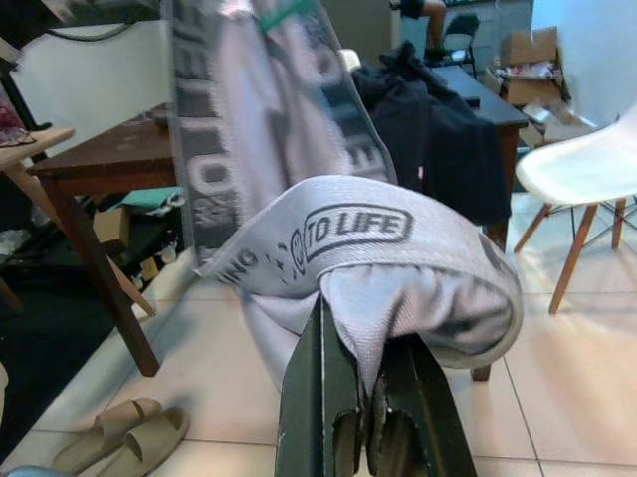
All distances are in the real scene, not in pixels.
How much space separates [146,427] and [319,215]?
1063mm

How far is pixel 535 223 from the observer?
130.0cm

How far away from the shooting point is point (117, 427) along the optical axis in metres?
1.001

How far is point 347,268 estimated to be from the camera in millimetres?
83

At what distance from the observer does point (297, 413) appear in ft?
0.211

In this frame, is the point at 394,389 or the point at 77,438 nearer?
the point at 394,389

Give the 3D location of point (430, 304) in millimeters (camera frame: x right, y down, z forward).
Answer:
(22, 14, 78)

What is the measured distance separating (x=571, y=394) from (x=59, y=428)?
1288 mm

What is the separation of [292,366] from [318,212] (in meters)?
0.042

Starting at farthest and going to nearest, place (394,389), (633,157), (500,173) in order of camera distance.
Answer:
(633,157), (500,173), (394,389)

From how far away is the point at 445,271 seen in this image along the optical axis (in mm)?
82

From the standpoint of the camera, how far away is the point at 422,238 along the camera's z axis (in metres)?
0.090

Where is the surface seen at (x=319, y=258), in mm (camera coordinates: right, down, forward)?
(0, 6, 96)

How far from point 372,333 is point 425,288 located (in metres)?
0.014

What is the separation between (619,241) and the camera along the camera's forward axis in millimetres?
1339

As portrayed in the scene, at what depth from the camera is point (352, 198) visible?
0.322 feet

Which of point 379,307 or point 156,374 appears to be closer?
point 379,307

